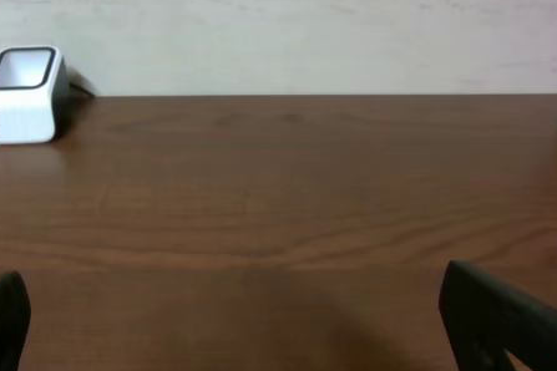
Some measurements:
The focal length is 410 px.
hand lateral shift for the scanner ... 23.6 centimeters left
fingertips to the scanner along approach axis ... 37.6 centimeters
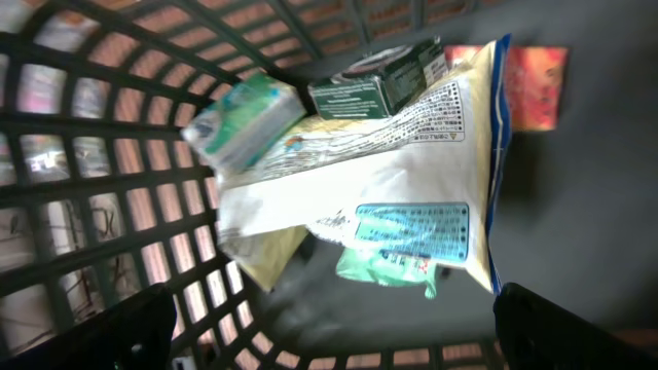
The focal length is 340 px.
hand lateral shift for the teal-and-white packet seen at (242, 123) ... 5.8 centimeters left
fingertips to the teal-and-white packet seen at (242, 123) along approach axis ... 14.2 centimeters
